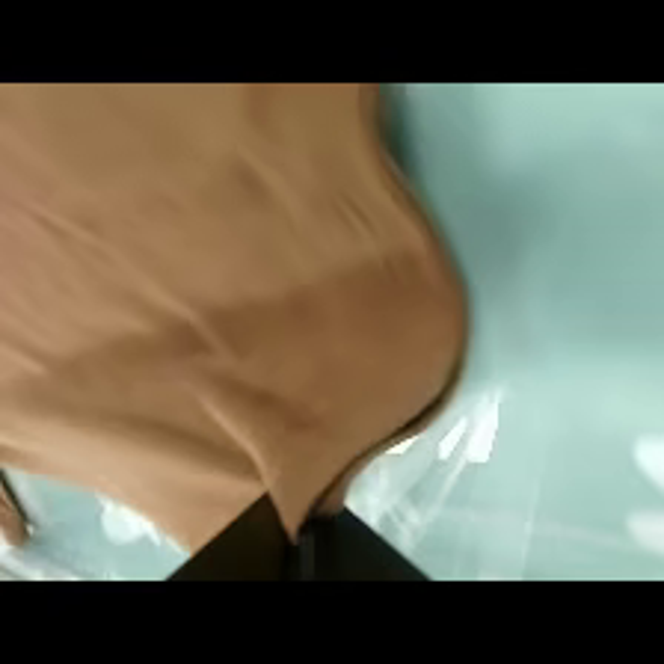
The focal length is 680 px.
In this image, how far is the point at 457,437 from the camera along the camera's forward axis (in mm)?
201

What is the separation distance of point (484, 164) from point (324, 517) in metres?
0.089

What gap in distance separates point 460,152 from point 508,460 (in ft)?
0.294

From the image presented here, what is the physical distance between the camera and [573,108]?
0.129 meters

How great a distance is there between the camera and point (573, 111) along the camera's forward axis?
0.129 meters

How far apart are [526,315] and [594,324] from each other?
1.5cm

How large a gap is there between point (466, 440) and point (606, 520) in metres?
0.042

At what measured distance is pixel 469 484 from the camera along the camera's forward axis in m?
0.209

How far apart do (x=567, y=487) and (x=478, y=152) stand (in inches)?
3.71

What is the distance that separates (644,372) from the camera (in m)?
0.151

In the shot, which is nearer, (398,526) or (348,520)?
(348,520)

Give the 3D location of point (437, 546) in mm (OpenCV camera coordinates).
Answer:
(52, 62, 235)

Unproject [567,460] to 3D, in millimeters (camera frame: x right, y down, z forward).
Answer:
(73, 24, 179)

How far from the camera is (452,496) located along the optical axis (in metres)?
0.216

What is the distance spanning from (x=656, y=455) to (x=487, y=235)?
66mm

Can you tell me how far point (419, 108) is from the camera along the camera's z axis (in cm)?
15.2

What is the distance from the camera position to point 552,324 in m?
0.158

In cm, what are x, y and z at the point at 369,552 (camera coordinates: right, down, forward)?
(1.7, 3.9, 14.4)

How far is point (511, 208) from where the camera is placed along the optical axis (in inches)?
5.83

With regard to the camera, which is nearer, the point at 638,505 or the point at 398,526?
the point at 638,505
